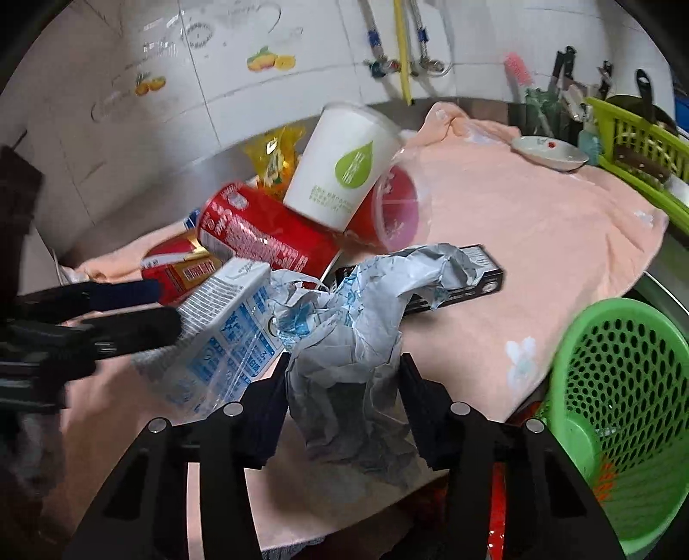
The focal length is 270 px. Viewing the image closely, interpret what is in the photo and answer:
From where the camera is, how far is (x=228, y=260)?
0.616 ft

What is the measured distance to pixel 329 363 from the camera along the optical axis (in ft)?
0.341

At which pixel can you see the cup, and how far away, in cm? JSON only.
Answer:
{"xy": [345, 166], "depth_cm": 15.9}

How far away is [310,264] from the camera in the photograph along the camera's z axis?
0.179 meters

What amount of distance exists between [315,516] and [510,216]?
0.336 metres

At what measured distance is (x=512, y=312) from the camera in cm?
16.9

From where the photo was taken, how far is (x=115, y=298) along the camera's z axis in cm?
13.0

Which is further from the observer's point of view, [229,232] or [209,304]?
[229,232]

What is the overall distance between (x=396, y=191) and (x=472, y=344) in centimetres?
15.7

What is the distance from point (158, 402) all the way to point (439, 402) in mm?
217

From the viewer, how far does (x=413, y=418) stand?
84 mm

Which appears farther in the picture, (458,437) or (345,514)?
(345,514)

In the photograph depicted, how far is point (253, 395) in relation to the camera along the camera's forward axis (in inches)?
3.41

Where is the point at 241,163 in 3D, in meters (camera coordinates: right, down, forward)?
(-0.199, -0.253, 0.447)

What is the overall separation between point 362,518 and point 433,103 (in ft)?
2.573

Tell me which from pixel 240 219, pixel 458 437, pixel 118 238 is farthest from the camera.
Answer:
pixel 118 238

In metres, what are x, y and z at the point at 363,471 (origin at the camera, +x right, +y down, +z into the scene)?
(0.011, 0.098, 0.121)

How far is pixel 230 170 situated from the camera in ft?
1.456
